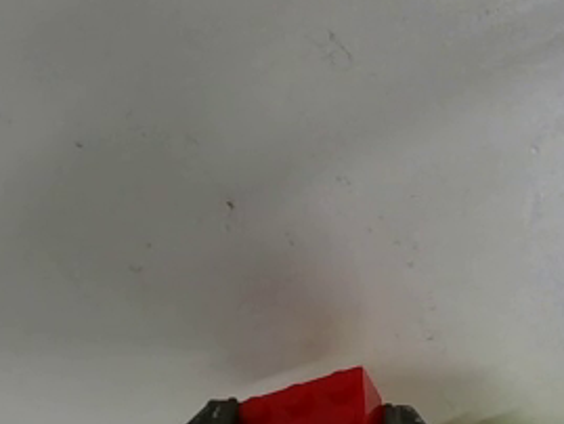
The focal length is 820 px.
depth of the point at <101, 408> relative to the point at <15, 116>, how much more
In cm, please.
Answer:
2.8 centimeters
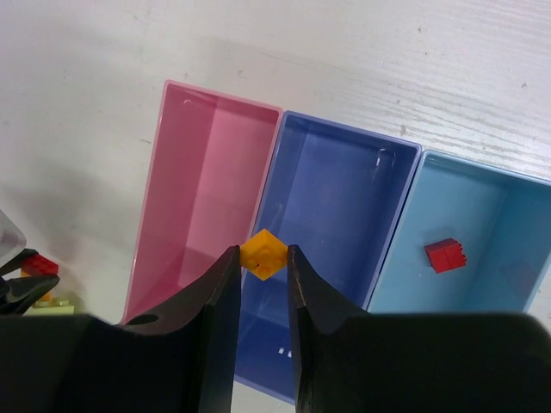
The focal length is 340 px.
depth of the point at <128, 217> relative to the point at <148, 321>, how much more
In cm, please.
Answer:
23.1 centimeters
